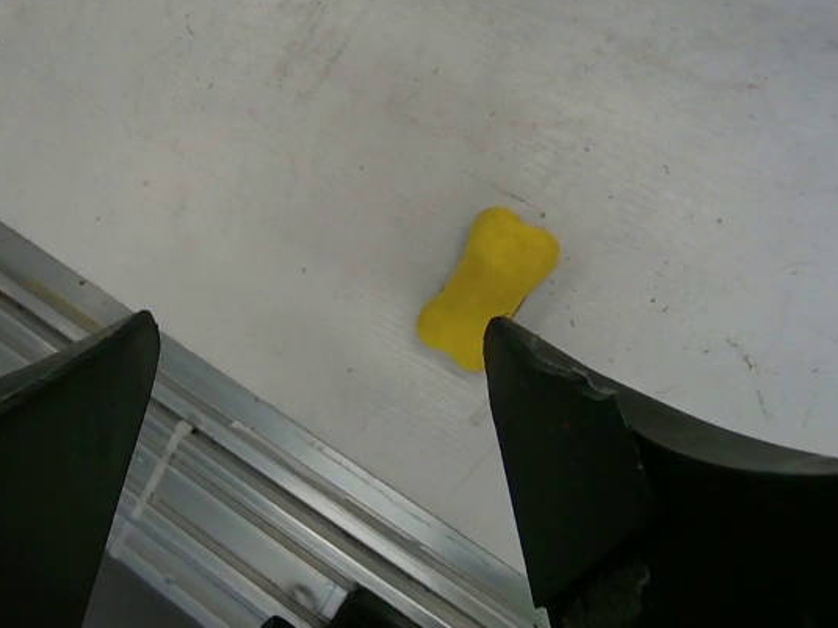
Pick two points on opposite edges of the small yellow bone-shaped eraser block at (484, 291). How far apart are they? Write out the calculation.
True span ≈ 6.8 cm
Edge pixels: (445, 353), (526, 225)
Span in the image = sqrt((526 - 445)^2 + (353 - 225)^2) = 151 px
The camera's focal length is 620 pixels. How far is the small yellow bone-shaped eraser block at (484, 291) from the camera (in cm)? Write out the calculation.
Distance = focal length * true span / span in the image = 620 * 6.8 / 151 = 27.9 cm
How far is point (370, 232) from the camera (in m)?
0.31
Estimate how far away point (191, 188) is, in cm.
33.8
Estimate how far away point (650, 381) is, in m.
0.27
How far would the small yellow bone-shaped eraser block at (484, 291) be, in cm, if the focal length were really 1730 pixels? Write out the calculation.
Distance = focal length * true span / span in the image = 1730 * 6.8 / 151 = 77.9 cm
